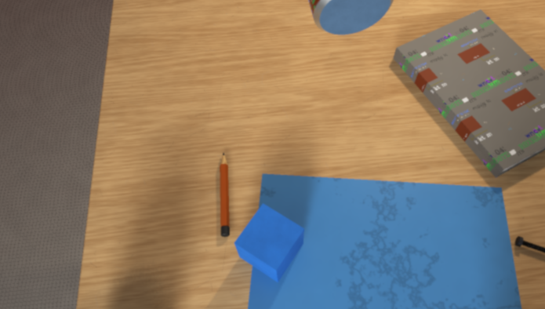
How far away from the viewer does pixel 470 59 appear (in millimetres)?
599

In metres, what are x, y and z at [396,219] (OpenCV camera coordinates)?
(0.145, 0.076, 0.516)

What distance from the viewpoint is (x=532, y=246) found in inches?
19.16

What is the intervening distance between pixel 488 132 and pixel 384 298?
0.244 metres

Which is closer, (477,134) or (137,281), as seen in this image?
(137,281)

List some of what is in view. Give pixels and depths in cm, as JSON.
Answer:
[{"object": "bolt", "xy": [540, 249], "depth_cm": 48.4}, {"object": "book", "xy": [491, 91], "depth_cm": 57.3}, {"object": "pencil", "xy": [224, 198], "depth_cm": 52.9}, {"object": "cube", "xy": [270, 242], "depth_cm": 45.5}]

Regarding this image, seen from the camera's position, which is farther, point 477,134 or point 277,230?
point 477,134

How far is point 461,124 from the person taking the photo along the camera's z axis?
0.553 m

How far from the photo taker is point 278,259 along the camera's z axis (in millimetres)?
447

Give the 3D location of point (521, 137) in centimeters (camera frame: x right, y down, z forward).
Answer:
(30.5, -2.1, 53.8)

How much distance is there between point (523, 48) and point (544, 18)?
0.240 feet

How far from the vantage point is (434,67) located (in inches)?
23.44

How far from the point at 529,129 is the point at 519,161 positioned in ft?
0.141

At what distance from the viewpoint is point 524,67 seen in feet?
1.931

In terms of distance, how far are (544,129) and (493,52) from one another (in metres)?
0.129

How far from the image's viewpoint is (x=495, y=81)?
0.580 metres

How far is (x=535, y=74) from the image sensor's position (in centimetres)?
58.3

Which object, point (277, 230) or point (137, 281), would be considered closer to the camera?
point (277, 230)
